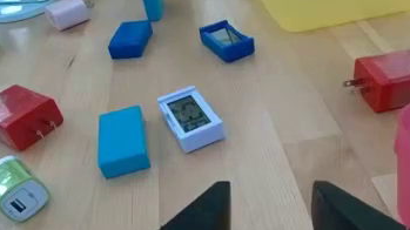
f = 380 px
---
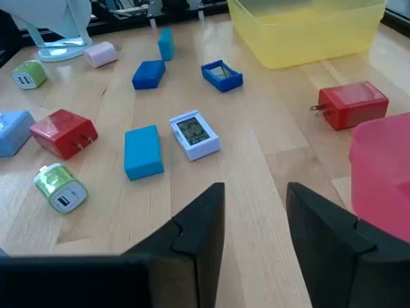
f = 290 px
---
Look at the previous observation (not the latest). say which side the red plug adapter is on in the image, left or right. right
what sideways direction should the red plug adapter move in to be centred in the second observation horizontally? right
